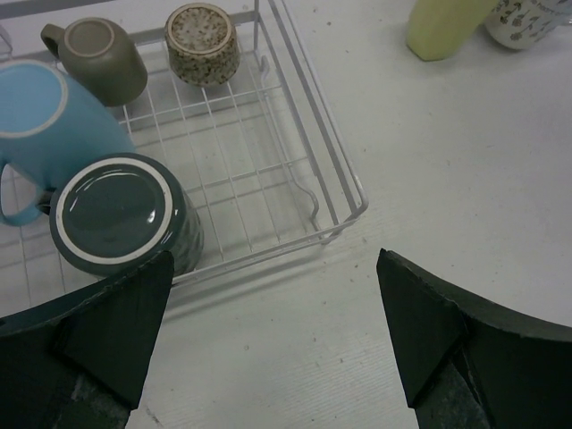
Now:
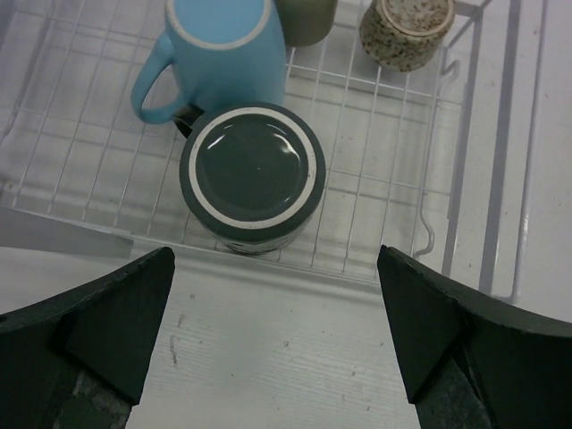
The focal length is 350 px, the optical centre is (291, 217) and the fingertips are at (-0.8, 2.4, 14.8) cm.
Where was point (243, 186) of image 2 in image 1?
[114, 227]
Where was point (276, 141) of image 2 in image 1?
[125, 180]
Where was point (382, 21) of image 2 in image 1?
[180, 52]
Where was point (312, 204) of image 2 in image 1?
[179, 213]
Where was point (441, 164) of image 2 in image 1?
[293, 138]
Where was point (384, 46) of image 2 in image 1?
[194, 70]
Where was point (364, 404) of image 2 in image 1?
[337, 358]
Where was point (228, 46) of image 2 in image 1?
[43, 126]
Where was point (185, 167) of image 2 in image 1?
[57, 237]
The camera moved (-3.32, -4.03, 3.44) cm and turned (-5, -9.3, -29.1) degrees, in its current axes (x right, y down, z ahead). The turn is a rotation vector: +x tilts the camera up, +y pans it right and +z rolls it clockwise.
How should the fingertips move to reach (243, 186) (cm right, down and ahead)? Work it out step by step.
Same point in image 1: (114, 227)
Lens distortion: small
Without the rotation = (114, 227) rotated by (5, 9.3, 29.1) degrees = (200, 129)
Disparity in y = 129 - 186 = -57 px
Pixels from centre = 129 - 217 = -88 px
Depth = (focal length * move down - pixels from centre * move ahead) / disparity = (350 * (-4.03) - (-88) * 3.44) / (-57) = (-1410.5 - (-302.72)) / (-57) = -1107.78 / (-57) = 19.4 cm
Right of the camera = (x - centre x) * depth / focal length = (243 - 291) * 19.4 / 350 = -2.7 cm
Down from the camera = (y - centre y) * depth / focal length = (186 - 217) * 19.4 / 350 = -1.7 cm
Offset = (right, down, depth) - fingertips = (-2.7, -1.7, 19.4) - (-0.8, 2.4, 14.8) = (-1.9, -4.1, 4.6) cm
Would closing now pinch that exact spot? no
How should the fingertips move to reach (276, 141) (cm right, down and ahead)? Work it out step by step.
Same point in image 1: (125, 180)
Lens distortion: small
Without the rotation = (125, 180) rotated by (5, 9.3, 29.1) degrees = (229, 93)
Disparity in y = 93 - 141 = -48 px
Pixels from centre = 93 - 217 = -124 px
Depth = (focal length * move down - pixels from centre * move ahead) / disparity = (350 * (-4.03) - (-124) * 3.44) / (-48) = (-1410.5 - (-426.56)) / (-48) = -983.94 / (-48) = 20.5 cm
Right of the camera = (x - centre x) * depth / focal length = (276 - 291) * 20.5 / 350 = -0.9 cm
Down from the camera = (y - centre y) * depth / focal length = (141 - 217) * 20.5 / 350 = -4.5 cm
Offset = (right, down, depth) - fingertips = (-0.9, -4.5, 20.5) - (-0.8, 2.4, 14.8) = (-0.1, -6.9, 5.7) cm
Would closing now pinch that exact spot? no
